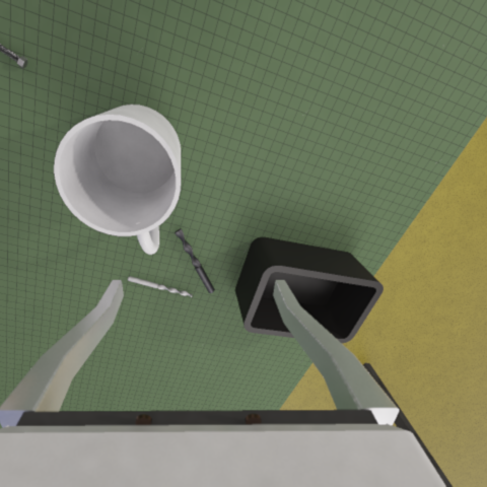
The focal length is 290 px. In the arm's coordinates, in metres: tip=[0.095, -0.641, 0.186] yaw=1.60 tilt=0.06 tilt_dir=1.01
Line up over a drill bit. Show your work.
Drill bit: at (195, 262)
Where the gripper would land: (191, 197)
Error right in the picture ≈ 0.004 m
Error up in the picture ≈ -0.076 m
Picture right, in the arm's axes = (cos(yaw), sin(yaw)) = (cos(1.60), sin(1.60)) = (-0.029, 1.000)
Picture up, in the arm's axes = (-sin(yaw), cos(yaw)) = (-1.000, -0.029)
Move = error right × picture right + error up × picture up = 0.004 × (-0.029, 1.000) + (-0.076) × (-1.000, -0.029) = (0.076, 0.006) m
Target = tip + move = (0.095, -0.641) + (0.076, 0.006) = (0.171, -0.635) m
Length of the move = √(0.076² + 0.006²) = 0.076 m
Lined up before moving (within 0.02 m)? 0.076 ≥ 0.02, so no
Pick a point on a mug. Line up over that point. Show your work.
Mug: at (121, 172)
Where the gripper would land: (191, 197)
Error right in the picture ≈ -0.068 m
Error up in the picture ≈ 0.029 m
Picture right, in the arm's axes = (cos(yaw), sin(yaw)) = (cos(1.60), sin(1.60)) = (-0.029, 1.000)
Picture up, in the arm's axes = (-sin(yaw), cos(yaw)) = (-1.000, -0.029)
Move = error right × picture right + error up × picture up = -0.068 × (-0.029, 1.000) + 0.029 × (-1.000, -0.029) = (-0.027, -0.069) m
Target = tip + move = (0.095, -0.641) + (-0.027, -0.069) = (0.068, -0.710) m
Length of the move = √((-0.027)² + (-0.069)²) = 0.074 m
Lined up before moving (within 0.02 m)? 0.074 ≥ 0.02, so no
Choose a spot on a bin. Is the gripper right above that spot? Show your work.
Bin: at (311, 293)
Where the gripper would land: (191, 197)
Error right in the picture ≈ 0.154 m
Error up in the picture ≈ -0.132 m
Picture right, in the arm's axes = (cos(yaw), sin(yaw)) = (cos(1.60), sin(1.60)) = (-0.029, 1.000)
Picture up, in the arm's axes = (-sin(yaw), cos(yaw)) = (-1.000, -0.029)
Move = error right × picture right + error up × picture up = 0.154 × (-0.029, 1.000) + (-0.132) × (-1.000, -0.029) = (0.128, 0.158) m
Target = tip + move = (0.095, -0.641) + (0.128, 0.158) = (0.223, -0.483) m
Length of the move = √(0.128² + 0.158²) = 0.203 m
Lined up (within 0.02 m)? 0.203 ≥ 0.02, so no
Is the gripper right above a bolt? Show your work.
Bolt: at (8, 53)
Where the gripper would land: (191, 197)
Error right in the picture ≈ -0.144 m
Error up in the picture ≈ 0.127 m
Picture right, in the arm's axes = (cos(yaw), sin(yaw)) = (cos(1.60), sin(1.60)) = (-0.029, 1.000)
Picture up, in the arm's axes = (-sin(yaw), cos(yaw)) = (-1.000, -0.029)
Move = error right × picture right + error up × picture up = -0.144 × (-0.029, 1.000) + 0.127 × (-1.000, -0.029) = (-0.123, -0.148) m
Target = tip + move = (0.095, -0.641) + (-0.123, -0.148) = (-0.028, -0.789) m
Length of the move = √((-0.123)² + (-0.148)²) = 0.192 m
Lined up (within 0.02 m)? 0.192 ≥ 0.02, so no
